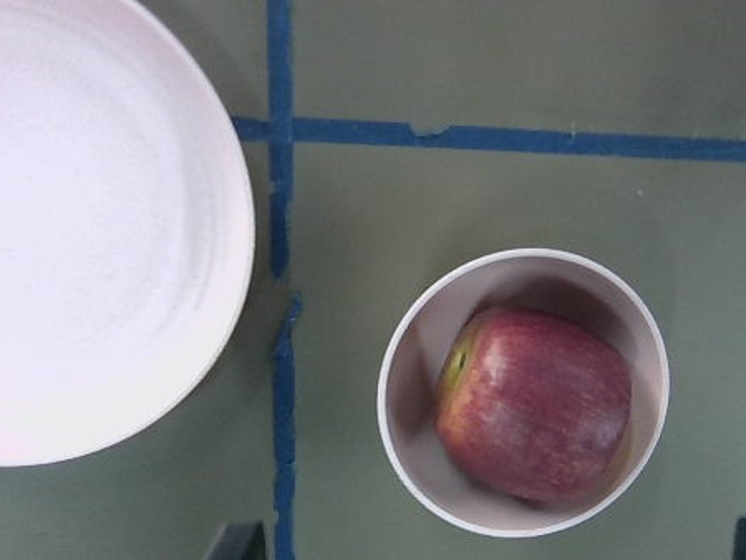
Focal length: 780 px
spatial distance the apple at column 534, row 405 to the bowl at column 395, row 439: 0.06 m
the bowl measured width: 0.12 m
